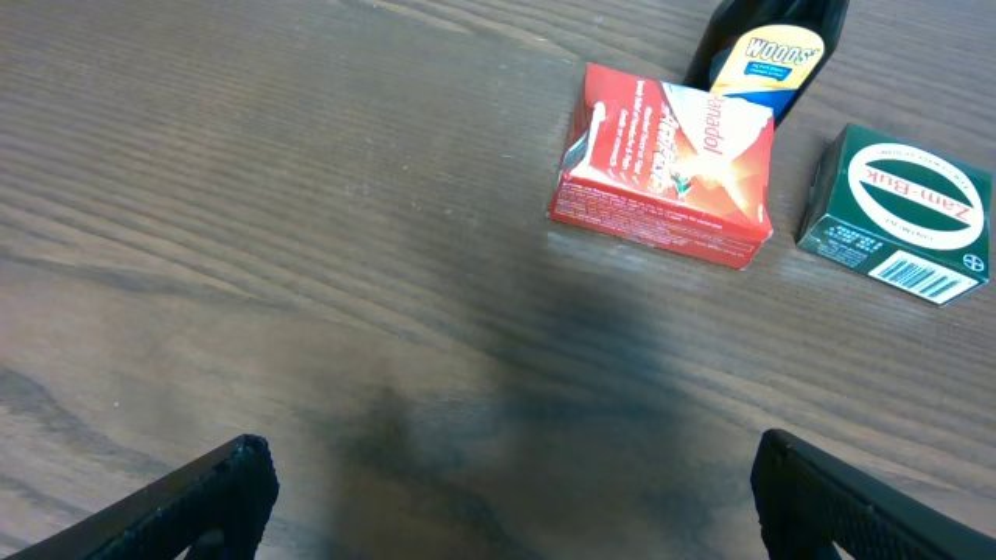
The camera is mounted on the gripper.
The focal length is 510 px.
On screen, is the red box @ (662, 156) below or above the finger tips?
Above.
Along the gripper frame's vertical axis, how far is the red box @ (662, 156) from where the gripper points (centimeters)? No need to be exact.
3 cm up.
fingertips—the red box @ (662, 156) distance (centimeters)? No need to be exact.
Approximately 15 cm.
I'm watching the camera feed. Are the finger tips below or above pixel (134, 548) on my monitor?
Above.
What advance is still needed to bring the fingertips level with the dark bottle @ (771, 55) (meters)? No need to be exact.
0.16 m forward.
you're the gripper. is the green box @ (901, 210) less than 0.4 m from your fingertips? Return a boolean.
true
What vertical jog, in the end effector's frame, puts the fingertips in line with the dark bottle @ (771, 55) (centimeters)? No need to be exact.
7 cm up.
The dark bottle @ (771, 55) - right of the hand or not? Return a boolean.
true
